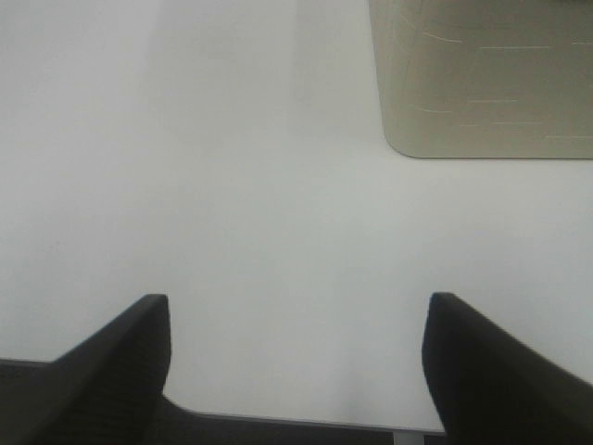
How much distance separates the camera from the point at (248,235)? Use a full sentence.
Answer: The point at (248,235) lies at roughly 38.0 cm from the camera.
For the point at (209,93) and the point at (306,188), whose distance to the camera is larger? Use a full sentence.
Answer: Comparing the point at (306,188) and the point at (209,93), the more distant object is the point at (209,93).
how about the point at (520,265), is it farther than 50 cm from the camera
Write 1 for yes and 0 for no.
Answer: 0
